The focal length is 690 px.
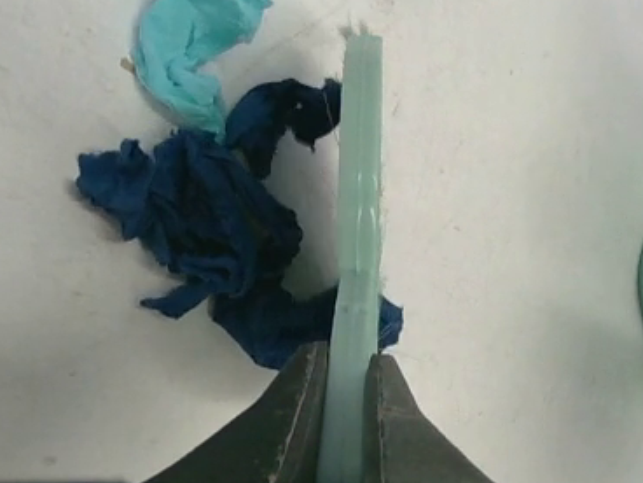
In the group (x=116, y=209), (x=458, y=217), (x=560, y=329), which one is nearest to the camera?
(x=116, y=209)

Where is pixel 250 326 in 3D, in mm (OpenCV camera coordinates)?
(-26, 32, 260)

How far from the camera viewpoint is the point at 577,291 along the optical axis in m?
0.448

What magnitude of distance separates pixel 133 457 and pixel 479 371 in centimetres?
20.5

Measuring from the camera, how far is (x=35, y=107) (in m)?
0.219

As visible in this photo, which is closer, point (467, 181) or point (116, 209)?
point (116, 209)

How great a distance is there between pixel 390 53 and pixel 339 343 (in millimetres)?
215

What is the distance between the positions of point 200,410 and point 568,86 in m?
0.304

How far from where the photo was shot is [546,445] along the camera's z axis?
0.432 m

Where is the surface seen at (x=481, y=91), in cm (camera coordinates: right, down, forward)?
(8.5, -7.9, 36.5)

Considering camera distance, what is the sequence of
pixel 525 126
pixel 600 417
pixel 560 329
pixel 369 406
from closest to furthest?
pixel 369 406
pixel 525 126
pixel 560 329
pixel 600 417

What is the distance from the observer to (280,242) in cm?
25.6

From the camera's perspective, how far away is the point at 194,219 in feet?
0.783

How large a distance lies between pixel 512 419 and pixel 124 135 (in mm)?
285

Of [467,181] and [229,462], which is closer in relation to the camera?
[229,462]

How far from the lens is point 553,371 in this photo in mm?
433

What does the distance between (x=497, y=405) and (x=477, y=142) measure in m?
0.152

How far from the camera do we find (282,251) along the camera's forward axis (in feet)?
0.841

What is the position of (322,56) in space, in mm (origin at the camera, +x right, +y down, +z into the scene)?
(1, -77, 293)

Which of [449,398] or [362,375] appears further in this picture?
[449,398]

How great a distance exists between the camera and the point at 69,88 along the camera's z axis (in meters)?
0.225

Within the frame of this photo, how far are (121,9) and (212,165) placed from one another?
58 millimetres

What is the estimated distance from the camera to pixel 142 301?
0.244 m
